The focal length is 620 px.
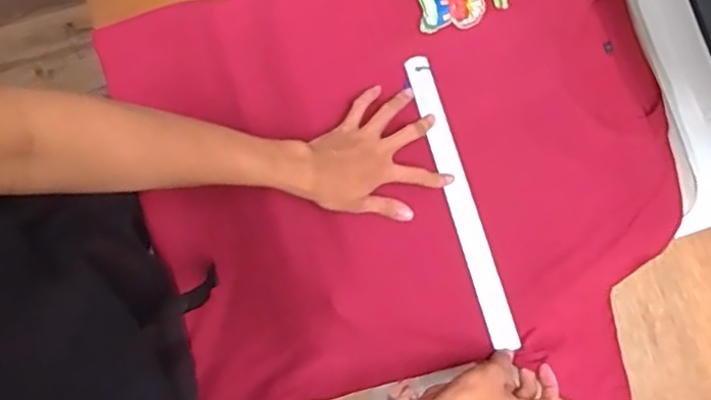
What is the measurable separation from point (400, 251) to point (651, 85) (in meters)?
0.333

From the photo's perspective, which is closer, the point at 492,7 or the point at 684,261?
the point at 492,7

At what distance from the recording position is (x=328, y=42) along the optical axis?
0.705 meters

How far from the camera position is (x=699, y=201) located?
0.695 meters

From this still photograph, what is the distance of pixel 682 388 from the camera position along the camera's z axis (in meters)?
0.756

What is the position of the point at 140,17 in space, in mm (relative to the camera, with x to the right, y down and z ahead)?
(-267, -226, 770)

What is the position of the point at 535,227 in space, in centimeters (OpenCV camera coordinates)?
(19.4, 2.9, 66.8)

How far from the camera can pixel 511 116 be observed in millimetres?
684

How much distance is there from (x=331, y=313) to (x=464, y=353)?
0.149m

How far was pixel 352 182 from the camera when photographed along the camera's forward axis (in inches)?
24.53

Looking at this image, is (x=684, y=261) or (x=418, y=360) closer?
(x=418, y=360)

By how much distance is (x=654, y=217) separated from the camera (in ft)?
2.232

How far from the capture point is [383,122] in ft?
2.130

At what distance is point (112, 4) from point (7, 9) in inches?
39.46

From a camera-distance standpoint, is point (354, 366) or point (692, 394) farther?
point (692, 394)

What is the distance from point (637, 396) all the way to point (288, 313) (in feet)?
1.444

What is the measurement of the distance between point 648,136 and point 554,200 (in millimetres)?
127

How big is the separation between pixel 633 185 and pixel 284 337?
1.382ft

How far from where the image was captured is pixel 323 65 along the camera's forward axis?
2.325 feet

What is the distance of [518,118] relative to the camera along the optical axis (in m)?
0.684

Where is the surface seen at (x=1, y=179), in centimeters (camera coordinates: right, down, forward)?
(-22.5, -1.3, 39.5)
